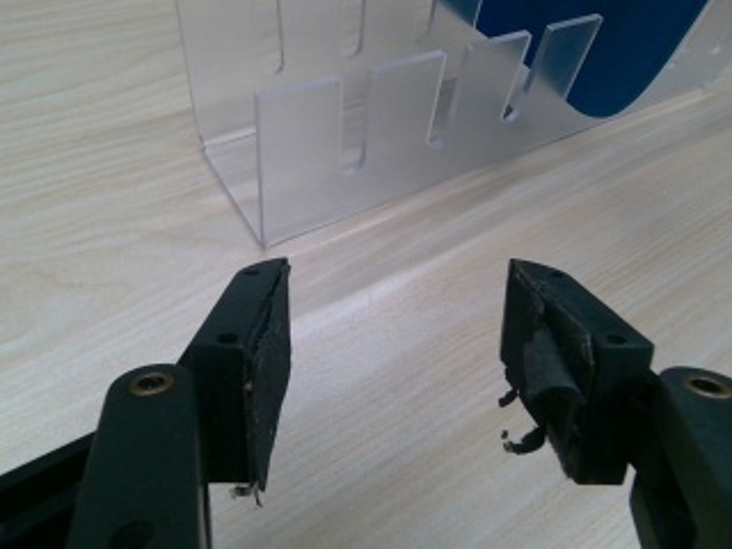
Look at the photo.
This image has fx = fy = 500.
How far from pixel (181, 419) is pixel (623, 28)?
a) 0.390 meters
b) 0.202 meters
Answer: b
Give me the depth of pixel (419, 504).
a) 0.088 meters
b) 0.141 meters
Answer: b
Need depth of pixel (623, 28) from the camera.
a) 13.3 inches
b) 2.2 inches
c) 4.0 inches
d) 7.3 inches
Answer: d
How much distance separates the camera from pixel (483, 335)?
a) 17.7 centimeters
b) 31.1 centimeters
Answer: a
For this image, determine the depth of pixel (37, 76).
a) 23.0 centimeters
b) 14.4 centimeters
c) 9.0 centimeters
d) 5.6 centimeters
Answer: a
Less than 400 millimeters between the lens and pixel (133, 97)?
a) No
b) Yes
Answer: b
